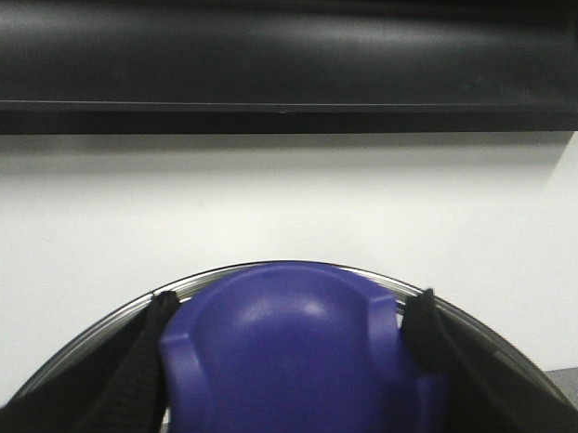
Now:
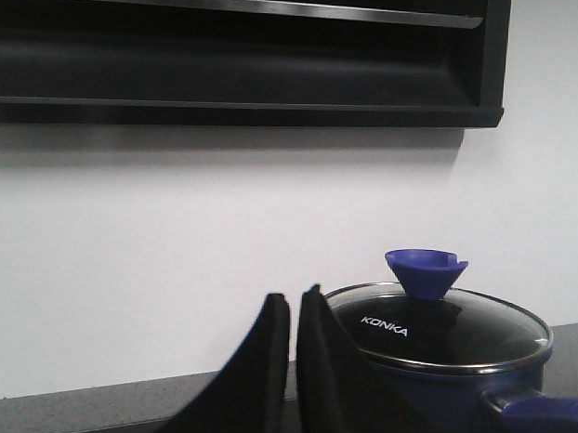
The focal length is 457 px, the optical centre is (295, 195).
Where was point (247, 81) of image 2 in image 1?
[274, 60]
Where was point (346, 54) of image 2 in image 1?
[425, 11]
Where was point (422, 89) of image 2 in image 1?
[533, 69]
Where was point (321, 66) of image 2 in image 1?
[386, 32]
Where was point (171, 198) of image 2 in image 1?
[165, 217]
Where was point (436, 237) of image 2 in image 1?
[515, 262]
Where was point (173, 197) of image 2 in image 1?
[167, 216]
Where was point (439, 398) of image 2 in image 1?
out of view
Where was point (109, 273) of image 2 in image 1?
[85, 312]
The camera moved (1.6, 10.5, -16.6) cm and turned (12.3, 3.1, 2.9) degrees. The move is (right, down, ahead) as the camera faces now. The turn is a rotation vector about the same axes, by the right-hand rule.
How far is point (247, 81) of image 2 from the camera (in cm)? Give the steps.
Same point in image 1: (274, 60)
Lens distortion: small
Without the rotation = (274, 60) rotated by (-12.3, -3.1, -2.9) degrees = (246, 163)
Shift in y = 163 - 81 = 82 px
Pixels from centre = 163 - 195 = -32 px
Depth = (focal length × move down - pixels from centre × move ahead) / shift = (457 × 10.5 - (-32) × (-16.6)) / 82 = (4798.5 - 531.2) / 82 = 4267.3 / 82 = 52.0 cm
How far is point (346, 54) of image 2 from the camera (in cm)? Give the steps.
Same point in image 1: (425, 11)
Lens distortion: small
Without the rotation = (425, 11) rotated by (-12.3, -3.1, -2.9) degrees = (385, 114)
Shift in y = 114 - 54 = 60 px
Pixels from centre = 114 - 195 = -81 px
Depth = (focal length × move down - pixels from centre × move ahead) / shift = (457 × 10.5 - (-81) × (-16.6)) / 60 = (4798.5 - 1344.6) / 60 = 3453.9 / 60 = 57.6 cm
